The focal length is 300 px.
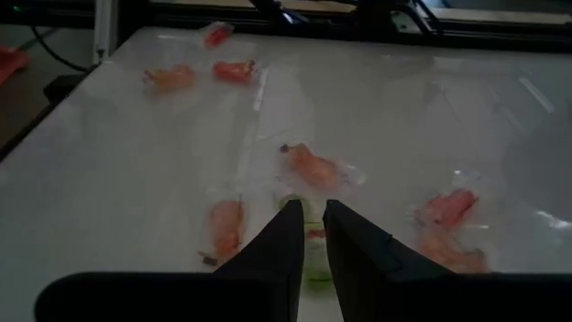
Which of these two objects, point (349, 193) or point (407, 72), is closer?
point (349, 193)

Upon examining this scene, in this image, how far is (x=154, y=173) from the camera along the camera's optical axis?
0.252 m

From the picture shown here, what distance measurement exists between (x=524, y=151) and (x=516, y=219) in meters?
0.094

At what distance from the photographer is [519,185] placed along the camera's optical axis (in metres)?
0.256

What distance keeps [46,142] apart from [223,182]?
0.175 meters

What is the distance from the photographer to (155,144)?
277 mm

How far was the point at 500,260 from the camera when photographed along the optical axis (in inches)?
8.10

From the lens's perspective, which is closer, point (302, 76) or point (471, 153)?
point (471, 153)

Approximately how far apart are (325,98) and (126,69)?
250 millimetres

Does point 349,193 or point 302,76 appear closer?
point 349,193

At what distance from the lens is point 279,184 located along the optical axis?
0.812ft

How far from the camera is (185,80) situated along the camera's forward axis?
1.134 feet

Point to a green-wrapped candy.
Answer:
[308, 241]

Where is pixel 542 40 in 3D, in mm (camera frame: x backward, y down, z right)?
(-440, -181, 386)

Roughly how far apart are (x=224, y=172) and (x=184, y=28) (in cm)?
31.3

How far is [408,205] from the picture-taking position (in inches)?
9.34

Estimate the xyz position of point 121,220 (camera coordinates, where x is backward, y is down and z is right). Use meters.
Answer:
(-0.219, 0.044, -0.122)

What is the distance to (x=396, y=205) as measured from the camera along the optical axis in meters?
0.237
